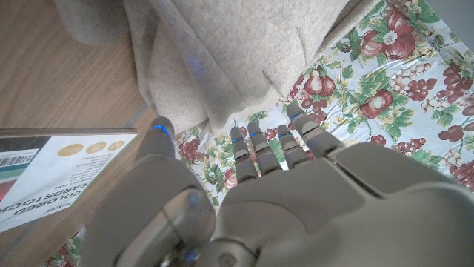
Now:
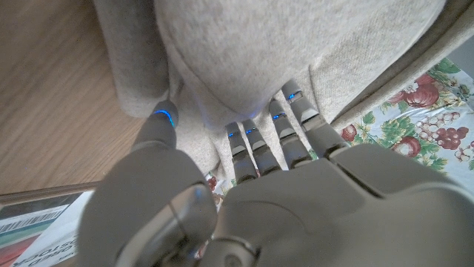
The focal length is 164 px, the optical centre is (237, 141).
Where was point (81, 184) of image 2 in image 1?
[48, 128]
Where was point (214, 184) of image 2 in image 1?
[198, 143]
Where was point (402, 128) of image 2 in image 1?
[378, 82]
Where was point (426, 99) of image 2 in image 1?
[403, 51]
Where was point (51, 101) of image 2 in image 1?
out of view
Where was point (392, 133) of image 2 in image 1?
[368, 87]
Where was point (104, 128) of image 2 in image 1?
[56, 61]
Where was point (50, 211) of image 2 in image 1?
[19, 154]
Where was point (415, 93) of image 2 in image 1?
[394, 45]
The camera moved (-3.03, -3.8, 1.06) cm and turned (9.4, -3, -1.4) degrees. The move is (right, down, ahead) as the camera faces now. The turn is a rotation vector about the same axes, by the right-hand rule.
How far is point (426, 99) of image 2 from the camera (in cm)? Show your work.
In image 1: (403, 51)
Lens distortion: small, but non-square pixels can throw off triangulation
Depth by eye ≈ 45.1 cm
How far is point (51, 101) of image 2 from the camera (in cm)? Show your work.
In image 1: out of view, so can't triangulate
Depth by eye ≈ 12.7 cm
